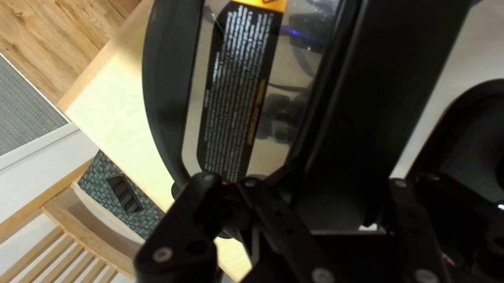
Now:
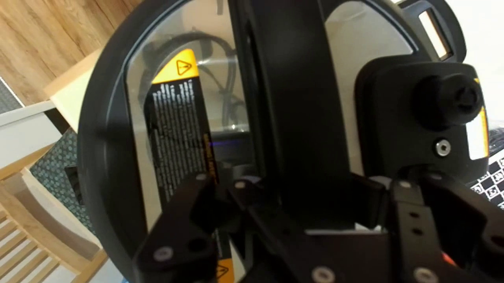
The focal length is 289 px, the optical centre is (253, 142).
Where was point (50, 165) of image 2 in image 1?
[94, 178]
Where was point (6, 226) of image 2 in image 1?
[65, 240]
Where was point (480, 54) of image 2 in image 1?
out of view
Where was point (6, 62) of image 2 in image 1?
[47, 83]
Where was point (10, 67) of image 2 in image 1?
[51, 87]
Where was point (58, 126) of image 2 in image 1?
hidden
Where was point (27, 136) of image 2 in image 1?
[74, 150]
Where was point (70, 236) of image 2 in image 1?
[124, 243]
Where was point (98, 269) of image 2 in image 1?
hidden
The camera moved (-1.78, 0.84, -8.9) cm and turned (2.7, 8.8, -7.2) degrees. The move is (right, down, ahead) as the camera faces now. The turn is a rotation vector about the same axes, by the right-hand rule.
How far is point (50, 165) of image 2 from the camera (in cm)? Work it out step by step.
In image 1: (94, 178)
Lens distortion: small
Corrected for the turn = (94, 178) rotated by (-2.7, -8.8, 7.2) degrees = (24, 171)
Shift in x = 24 - 50 = -26 px
Pixels from centre = 24 - 253 = -229 px
Depth = (focal length · move right - pixels from centre · move ahead) / shift = (289 · (-1.78) - (-229) · (-8.9)) / (-26) = (-514.42 - 2038.1) / (-26) = -2552.52 / (-26) = 98.2 cm
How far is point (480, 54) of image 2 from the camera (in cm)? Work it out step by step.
In image 1: out of view, so can't triangulate
Depth ≈ 45.7 cm
